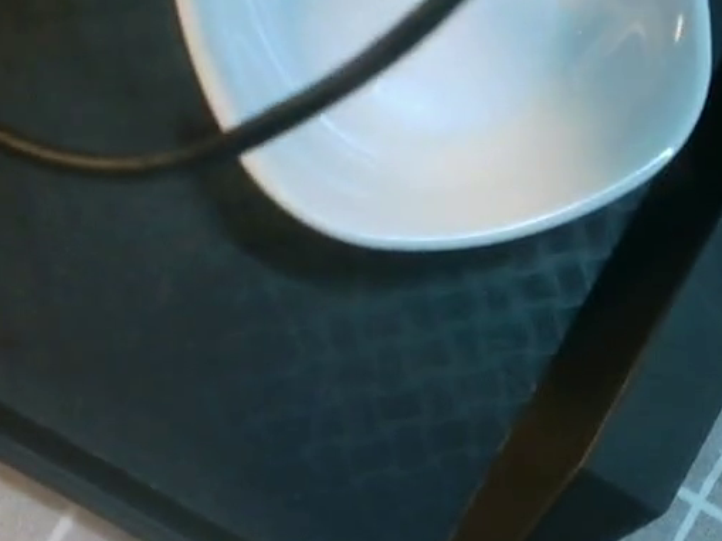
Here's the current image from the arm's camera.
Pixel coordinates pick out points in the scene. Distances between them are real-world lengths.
Query: What's the length of the vector from the point at (178, 37) to the point at (644, 80)? A rough figure will do.
Result: Around 12 centimeters.
Query: The point at (343, 198) is how far from the camera? A rough figure will do.
Result: It's about 31 centimeters away.
Query: Give me the depth of the point at (419, 128). A rough figure will do.
Result: Roughly 32 centimeters.
Query: What's the depth to the point at (644, 80)? A rough figure will do.
Result: Looks like 32 centimeters.
Query: How much distance separates the camera from the point at (178, 37)? A rough figure will do.
Result: Looks like 33 centimeters.
Query: I want to know how far the point at (552, 296) is from the point at (698, 395). A rough figure will do.
Result: Somewhere around 5 centimeters.
Query: What's the camera's distance to the point at (468, 17)? A rough figure will do.
Result: Depth: 33 centimeters.
